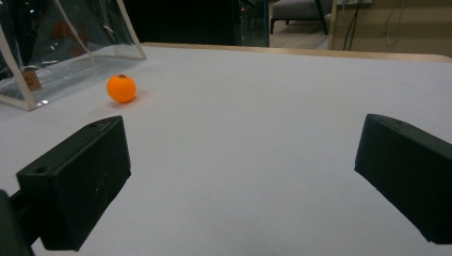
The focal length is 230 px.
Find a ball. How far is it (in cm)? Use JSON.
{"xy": [120, 89], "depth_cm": 32.3}
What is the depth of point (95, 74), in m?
0.482
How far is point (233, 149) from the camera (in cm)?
21.8
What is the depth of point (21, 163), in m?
0.246
